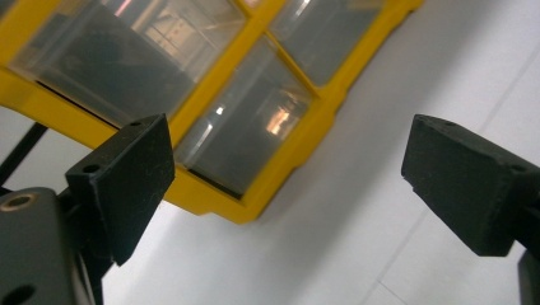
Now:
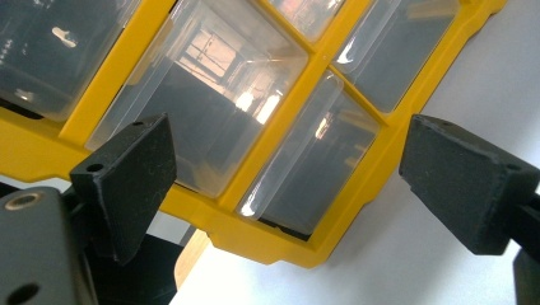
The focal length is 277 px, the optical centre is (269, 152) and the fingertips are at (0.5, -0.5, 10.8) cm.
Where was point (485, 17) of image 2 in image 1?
[404, 12]
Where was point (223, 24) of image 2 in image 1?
out of view
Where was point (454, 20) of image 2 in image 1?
[380, 12]
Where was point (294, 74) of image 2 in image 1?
[232, 35]
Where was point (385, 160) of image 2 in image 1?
[313, 129]
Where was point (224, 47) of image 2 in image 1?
out of view
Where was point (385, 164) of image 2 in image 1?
[313, 133]
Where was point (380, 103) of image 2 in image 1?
[313, 77]
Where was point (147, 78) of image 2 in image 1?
[80, 9]
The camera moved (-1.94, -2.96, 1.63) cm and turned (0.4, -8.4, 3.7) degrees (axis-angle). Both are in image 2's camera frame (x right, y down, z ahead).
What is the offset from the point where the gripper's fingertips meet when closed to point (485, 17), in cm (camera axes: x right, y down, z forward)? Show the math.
Match in image 1: (404, 12)
Lens distortion: small
Without the rotation = (404, 12) rotated by (-0.4, 8.4, -3.7) degrees = (447, -8)
Shift in x = 447 - 485 = -38 px
Pixels from centre = 447 - 269 = 178 px
Depth = (focal length * move right - pixels from centre * move ahead) / shift = (277 * (-1.94) - 178 * 1.63) / (-38) = (-537.38 - 290.14) / (-38) = -827.52 / (-38) = 21.8 cm
Right of the camera ≈ 17.2 cm
Down from the camera ≈ -10.8 cm
Offset = (right, down, depth) - fingertips = (17.2, -10.8, 21.8) - (0.5, -0.5, 10.8) = (16.7, -10.3, 11.0) cm
Between the fingers? no
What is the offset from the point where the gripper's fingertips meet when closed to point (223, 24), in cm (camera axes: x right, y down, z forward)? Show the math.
Match in image 1: out of view, so can't triangulate
Depth ≈ 15.5 cm
Right of the camera = (x - centre x) * depth / focal length = (223 - 269) * 15.5 / 277 = -2.6 cm
Down from the camera = (y - centre y) * depth / focal length = (24 - 152) * 15.5 / 277 = -7.2 cm
Offset = (right, down, depth) - fingertips = (-2.6, -7.2, 15.5) - (0.5, -0.5, 10.8) = (-3.1, -6.7, 4.7) cm
Between the fingers? no
